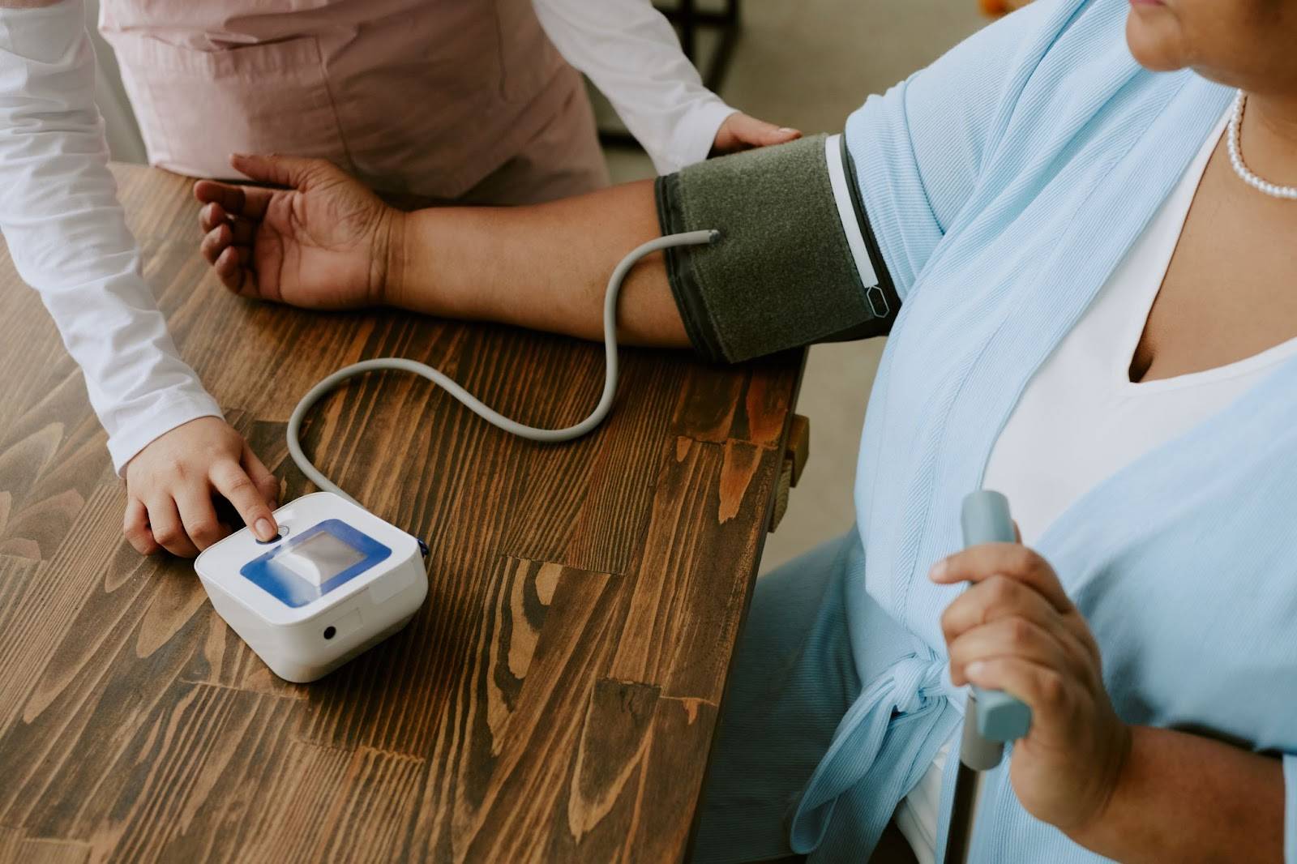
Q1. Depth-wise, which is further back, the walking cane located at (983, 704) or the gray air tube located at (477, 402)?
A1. The gray air tube is the farther one.

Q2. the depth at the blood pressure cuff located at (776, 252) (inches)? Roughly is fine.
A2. The blood pressure cuff located at (776, 252) sits about 49 inches away.

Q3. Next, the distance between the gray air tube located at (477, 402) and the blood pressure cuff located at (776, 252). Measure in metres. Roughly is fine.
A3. That's roughly 0.23 metres.

